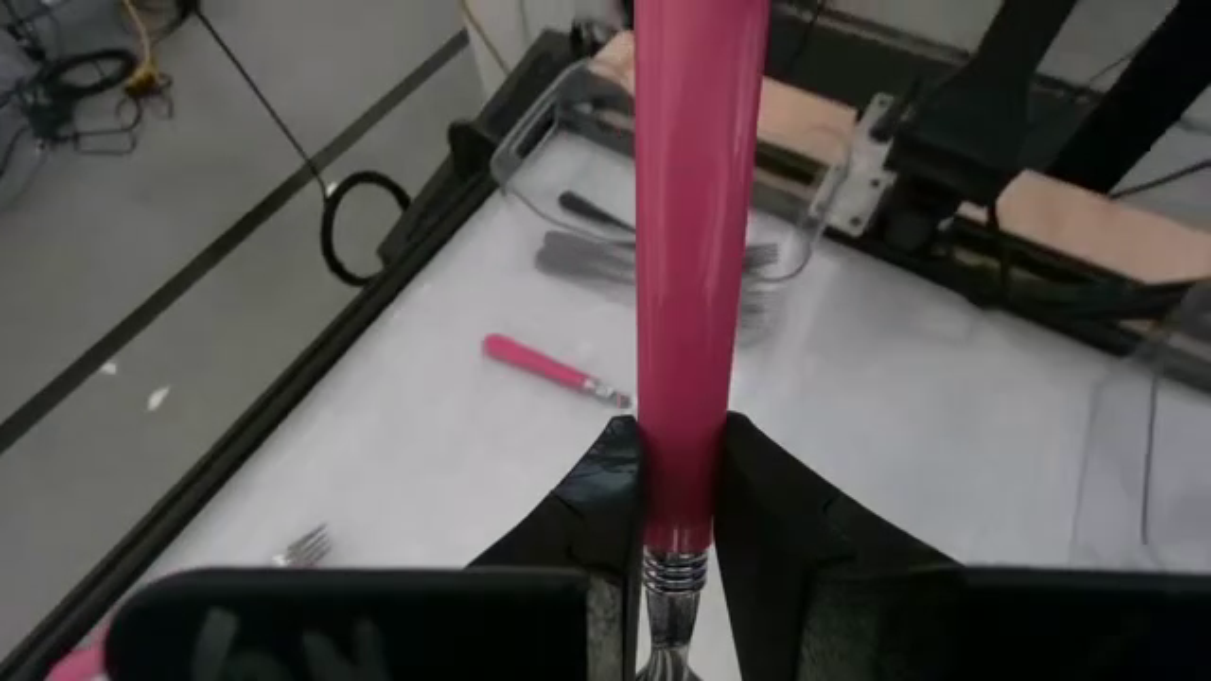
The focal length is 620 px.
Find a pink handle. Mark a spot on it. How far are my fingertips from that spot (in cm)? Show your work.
Where the fingertips would meet: pixel (667, 453), depth ≈ 11.0 cm
Pink handle: pixel (502, 349), depth ≈ 50.2 cm
Ahead = object depth − fingertip depth = 50.2 − 11.0 = 39.2 cm
Right of the fingertips ≈ -9.8 cm
Down from the fingertips ≈ -1.7 cm
Distance = √(ahead² + right² + down²) = √(39.2² + (-9.8)² + (-1.7)²) = 40.4 cm
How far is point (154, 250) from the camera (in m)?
1.711
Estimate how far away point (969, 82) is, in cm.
41.9
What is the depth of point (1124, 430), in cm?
46.0
